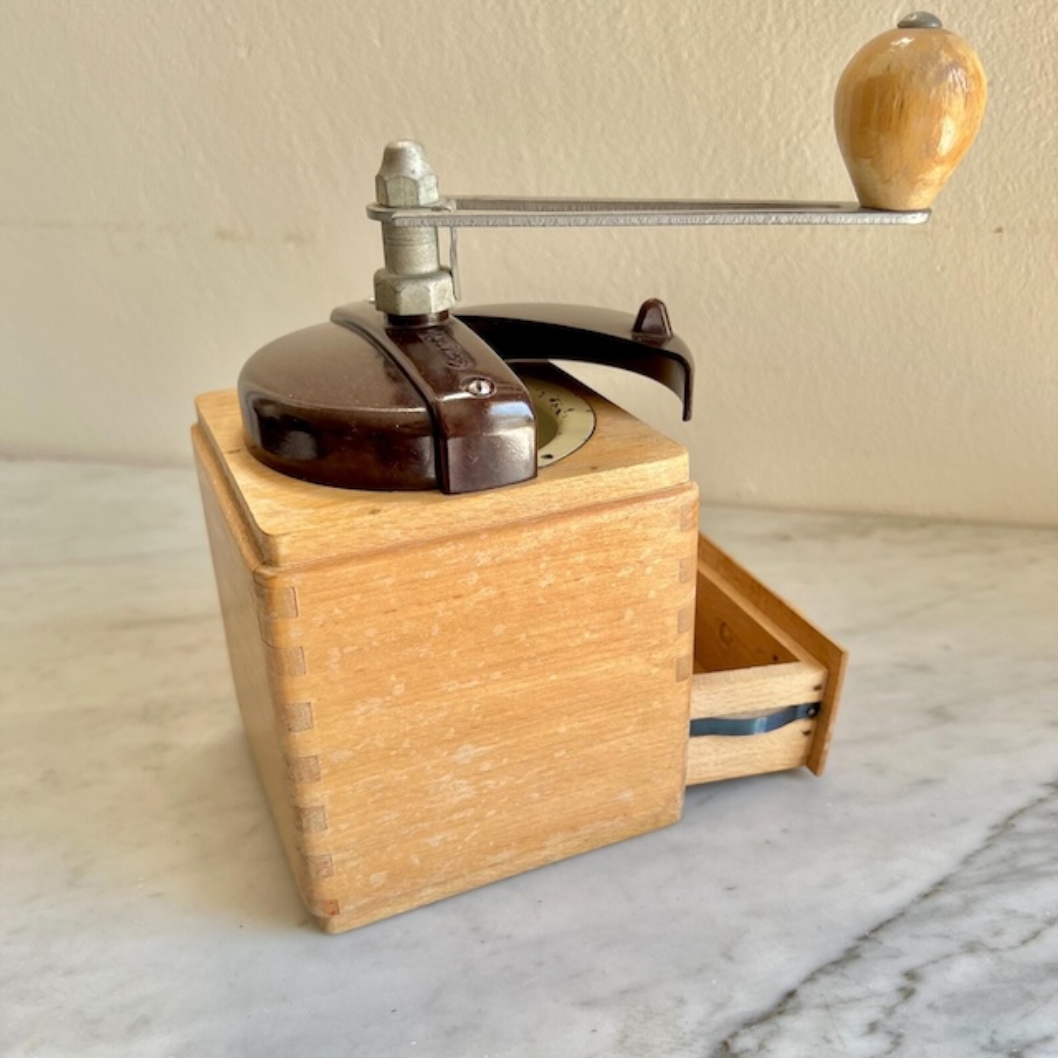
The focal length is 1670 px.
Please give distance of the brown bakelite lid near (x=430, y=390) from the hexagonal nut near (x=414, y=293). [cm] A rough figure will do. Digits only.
4
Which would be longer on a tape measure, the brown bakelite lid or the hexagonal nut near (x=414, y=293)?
brown bakelite lid
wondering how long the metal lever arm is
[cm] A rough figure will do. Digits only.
14
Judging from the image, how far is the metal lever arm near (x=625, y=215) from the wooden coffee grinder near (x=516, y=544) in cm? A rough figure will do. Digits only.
8
